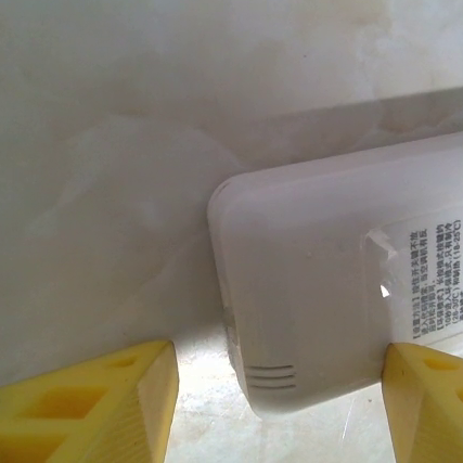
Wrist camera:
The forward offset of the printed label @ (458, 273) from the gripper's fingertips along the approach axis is 0.8 centimetres.
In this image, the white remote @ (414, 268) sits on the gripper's right.
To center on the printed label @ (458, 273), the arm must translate right.
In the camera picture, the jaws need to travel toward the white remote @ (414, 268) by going up.
